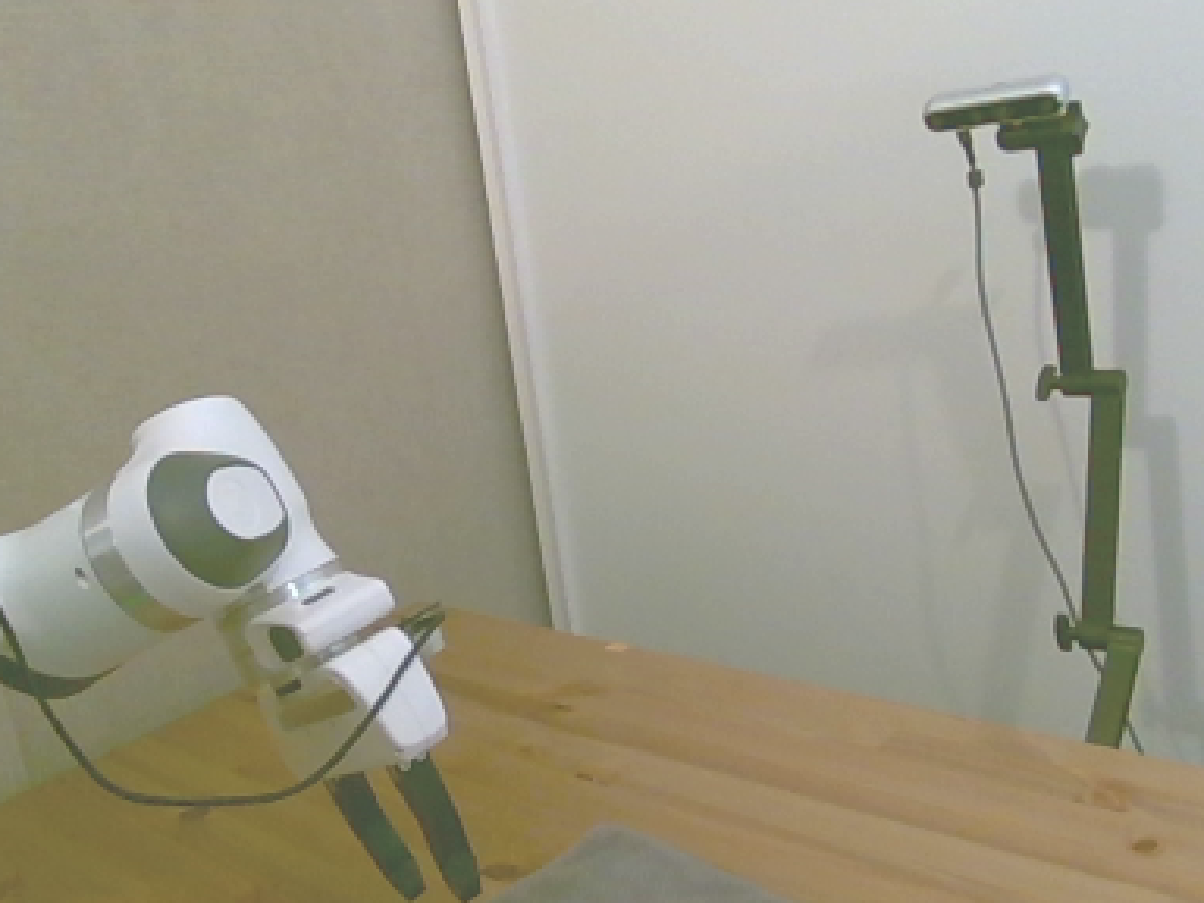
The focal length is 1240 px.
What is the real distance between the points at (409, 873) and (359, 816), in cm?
5.2
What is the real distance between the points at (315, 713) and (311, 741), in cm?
2.8
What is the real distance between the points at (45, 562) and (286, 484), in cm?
15.2
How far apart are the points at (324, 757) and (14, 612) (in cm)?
21.8
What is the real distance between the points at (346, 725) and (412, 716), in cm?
6.4
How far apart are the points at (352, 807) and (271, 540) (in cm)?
21.9
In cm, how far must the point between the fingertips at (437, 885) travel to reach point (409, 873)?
4.0
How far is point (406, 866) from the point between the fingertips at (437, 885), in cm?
4.2
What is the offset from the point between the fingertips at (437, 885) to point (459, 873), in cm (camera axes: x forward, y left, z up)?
-4.2, -1.9, 2.2
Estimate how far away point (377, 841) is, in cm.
83.0
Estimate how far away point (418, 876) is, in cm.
83.8
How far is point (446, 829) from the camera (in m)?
0.759
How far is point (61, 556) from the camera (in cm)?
68.0
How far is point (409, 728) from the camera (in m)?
0.715
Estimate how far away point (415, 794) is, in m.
0.748
